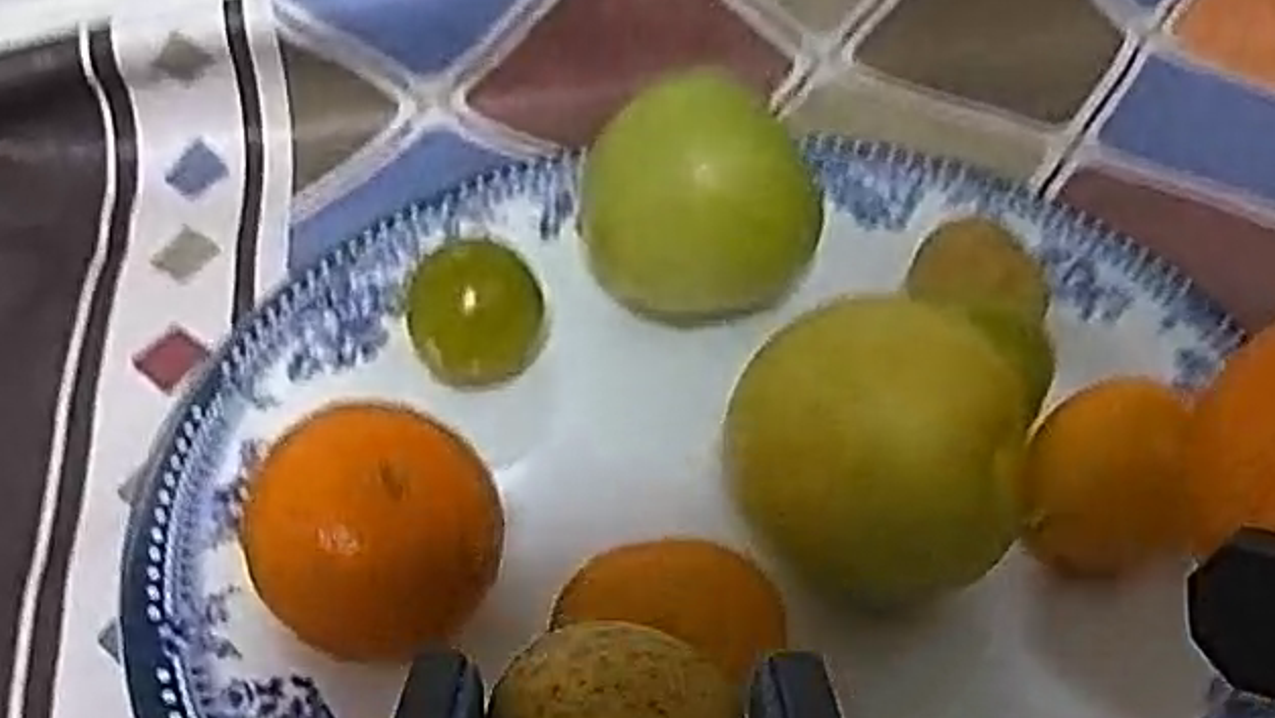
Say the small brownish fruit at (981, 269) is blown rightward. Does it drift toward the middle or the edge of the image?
the edge
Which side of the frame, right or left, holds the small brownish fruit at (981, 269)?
right
